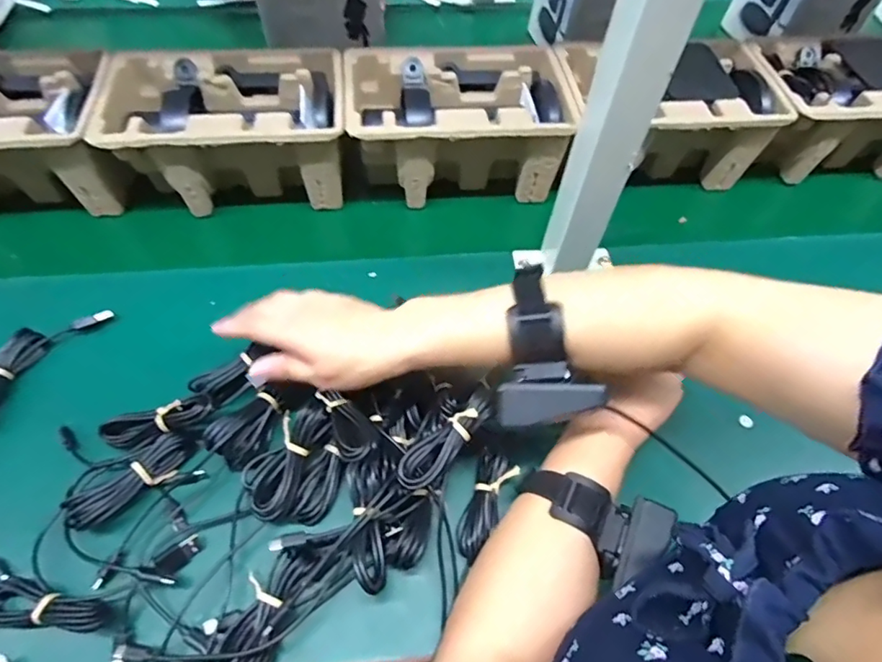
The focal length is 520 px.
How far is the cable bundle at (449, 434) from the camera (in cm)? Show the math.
Edge pixels: (480, 388), (407, 490)
Physical size ≈ 8.7 cm
Size in the image = sqrt((480 - 407)^2 + (490 - 388)^2) = 125 px
Depth = focal length * physical size / size in the image = 520 * 8.7 / 125 = 36.2 cm
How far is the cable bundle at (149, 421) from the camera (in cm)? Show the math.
Edge pixels: (101, 438), (213, 405)
Physical size ≈ 8.8 cm
Size in the image = sqrt((213 - 101)^2 + (438 - 405)^2) = 117 px
Depth = focal length * physical size / size in the image = 520 * 8.8 / 117 = 39.1 cm
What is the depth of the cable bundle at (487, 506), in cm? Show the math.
Edge pixels: (503, 455), (460, 554)
Physical size ≈ 8.1 cm
Size in the image = sqrt((503 - 460)^2 + (554 - 455)^2) = 108 px
Depth = focal length * physical size / size in the image = 520 * 8.1 / 108 = 39.0 cm
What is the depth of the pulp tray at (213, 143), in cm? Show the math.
Edge pixels: (84, 134), (344, 131)
Physical size ≈ 27.4 cm
Size in the image = sqrt((344 - 84)^2 + (134 - 131)^2) = 260 px
Depth = focal length * physical size / size in the image = 520 * 27.4 / 260 = 54.8 cm
